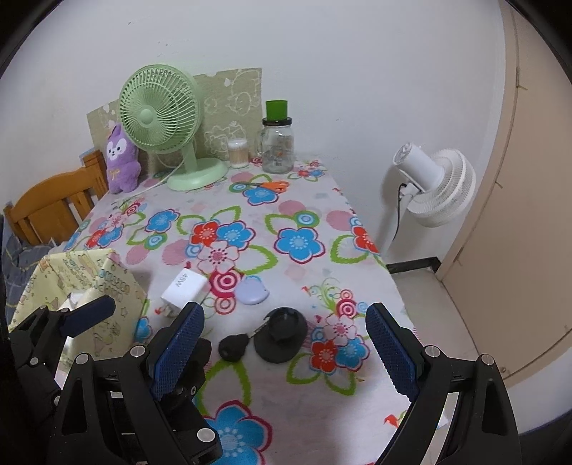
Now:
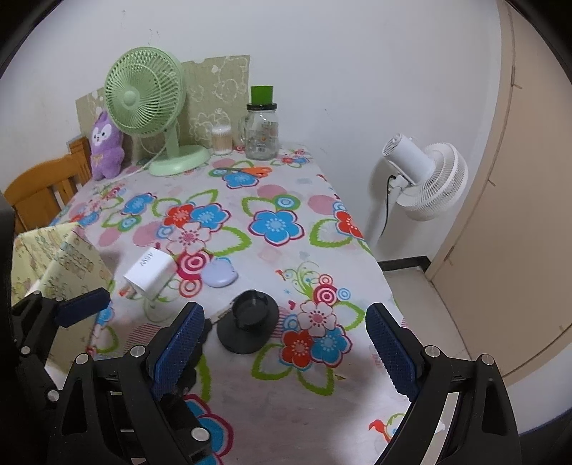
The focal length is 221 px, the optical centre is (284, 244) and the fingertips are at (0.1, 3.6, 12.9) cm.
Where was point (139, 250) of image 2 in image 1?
[170, 269]
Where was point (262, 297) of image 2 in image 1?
[292, 313]
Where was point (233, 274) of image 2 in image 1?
[264, 293]
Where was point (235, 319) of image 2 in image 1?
[270, 334]
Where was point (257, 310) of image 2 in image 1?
[288, 324]
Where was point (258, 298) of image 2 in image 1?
[289, 314]
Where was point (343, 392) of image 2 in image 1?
[363, 391]
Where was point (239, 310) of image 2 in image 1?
[273, 325]
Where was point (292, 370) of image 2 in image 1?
[321, 375]
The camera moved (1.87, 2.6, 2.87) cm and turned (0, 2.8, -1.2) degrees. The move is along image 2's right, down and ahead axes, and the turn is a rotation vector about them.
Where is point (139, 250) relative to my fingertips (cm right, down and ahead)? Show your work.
Same point in image 1: (170, 269)
Lens distortion: too large to triangulate
Depth ≈ 27.6 cm
Right of the camera ≈ -21.5 cm
Down from the camera ≈ 0.8 cm
Offset = (right, down, depth) - fingertips = (-21.5, 0.8, 27.6) - (0.1, 3.6, 12.9) = (-21.6, -2.8, 14.7) cm
Would closing now pinch that exact spot? no
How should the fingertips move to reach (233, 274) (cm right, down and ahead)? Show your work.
Same point in image 1: (264, 293)
Lens distortion: too large to triangulate
Depth ≈ 24.3 cm
Right of the camera ≈ -5.8 cm
Down from the camera ≈ 3.4 cm
Offset = (right, down, depth) - fingertips = (-5.8, 3.4, 24.3) - (0.1, 3.6, 12.9) = (-5.9, -0.2, 11.4) cm
Would closing now pinch that exact spot? no
